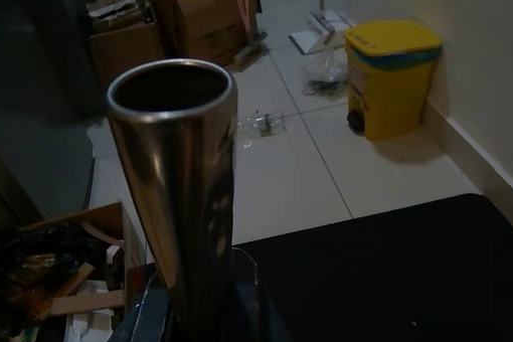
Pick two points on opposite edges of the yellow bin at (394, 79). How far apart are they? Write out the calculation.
True span: about 21.7 cm
Endpoints: (349, 79), (429, 79)
Span in the image = 429 - 349 = 80 px
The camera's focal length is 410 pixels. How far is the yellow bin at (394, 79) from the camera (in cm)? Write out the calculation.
Depth = focal length * true span / span in the image = 410 * 21.7 / 80 = 111.2 cm
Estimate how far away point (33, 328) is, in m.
0.758
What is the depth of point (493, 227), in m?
0.935
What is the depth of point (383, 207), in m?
1.040
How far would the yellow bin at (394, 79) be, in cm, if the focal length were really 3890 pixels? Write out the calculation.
Depth = focal length * true span / span in the image = 3890 * 21.7 / 80 = 1055.2 cm
